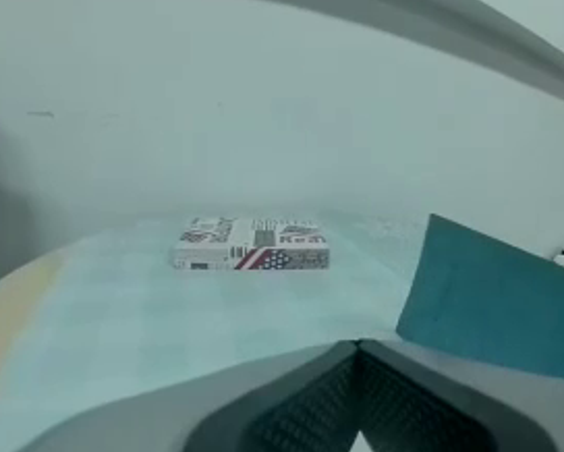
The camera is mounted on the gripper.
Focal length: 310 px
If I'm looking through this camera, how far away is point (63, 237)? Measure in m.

0.765 m

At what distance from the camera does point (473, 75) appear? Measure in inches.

39.3 in

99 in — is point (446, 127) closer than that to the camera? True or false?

true

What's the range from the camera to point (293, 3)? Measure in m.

0.761 m

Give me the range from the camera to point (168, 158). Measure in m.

0.794 m

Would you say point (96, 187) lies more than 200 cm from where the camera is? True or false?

false

